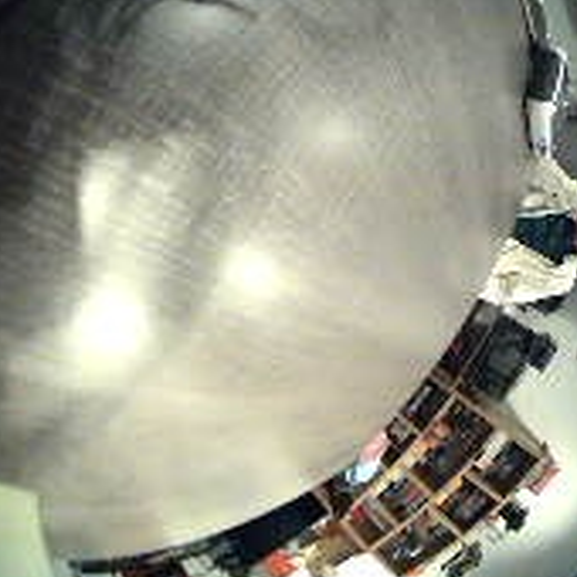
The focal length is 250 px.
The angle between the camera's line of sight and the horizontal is 44°.
